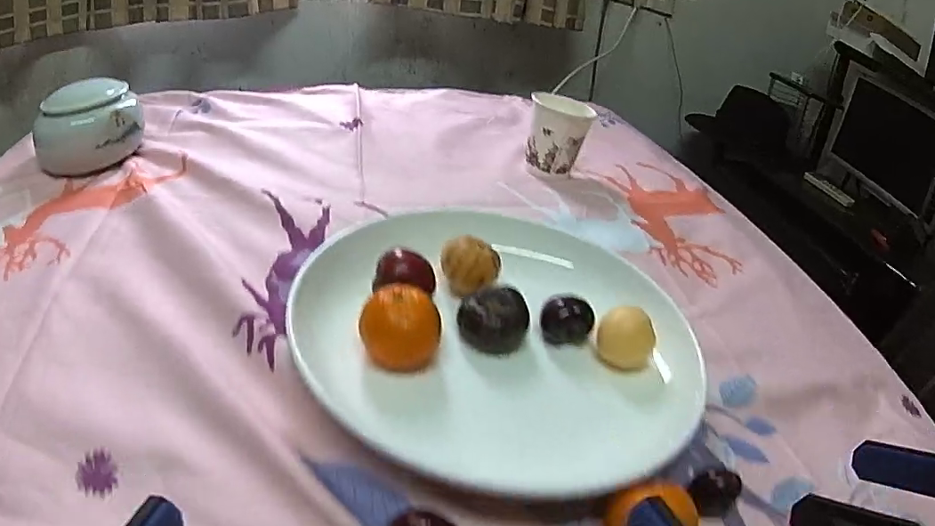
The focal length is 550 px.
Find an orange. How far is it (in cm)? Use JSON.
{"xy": [399, 327], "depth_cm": 29.6}
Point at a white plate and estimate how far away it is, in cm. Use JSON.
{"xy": [537, 423], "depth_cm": 29.4}
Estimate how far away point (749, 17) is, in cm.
108.0
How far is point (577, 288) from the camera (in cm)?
38.8
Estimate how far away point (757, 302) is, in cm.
40.7
